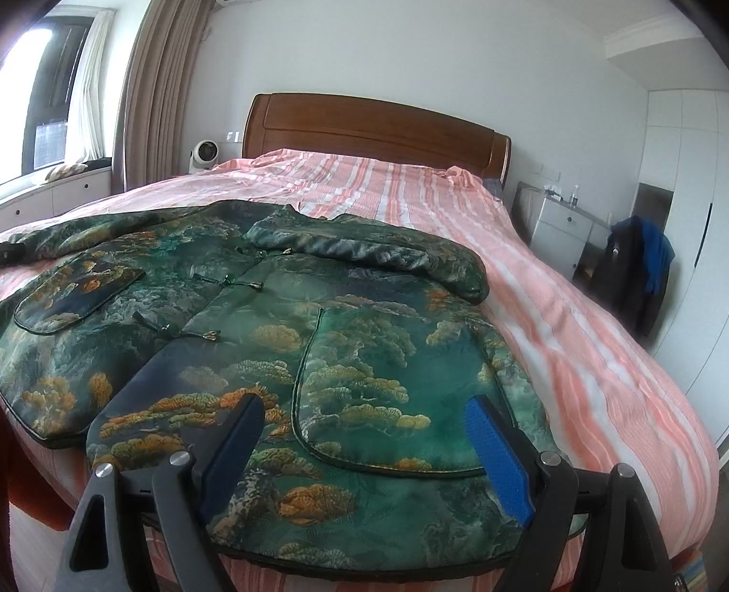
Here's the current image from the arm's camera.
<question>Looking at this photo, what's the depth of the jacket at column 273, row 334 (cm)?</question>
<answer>19.9 cm.</answer>
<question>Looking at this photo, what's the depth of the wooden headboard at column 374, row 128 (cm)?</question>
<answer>168.6 cm.</answer>
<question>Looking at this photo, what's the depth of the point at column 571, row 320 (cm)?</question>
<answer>39.2 cm.</answer>
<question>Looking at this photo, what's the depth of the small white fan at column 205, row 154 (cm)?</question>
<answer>178.3 cm.</answer>
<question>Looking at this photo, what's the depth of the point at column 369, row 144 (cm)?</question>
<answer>172.1 cm.</answer>
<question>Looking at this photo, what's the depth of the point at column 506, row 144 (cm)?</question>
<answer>161.2 cm.</answer>
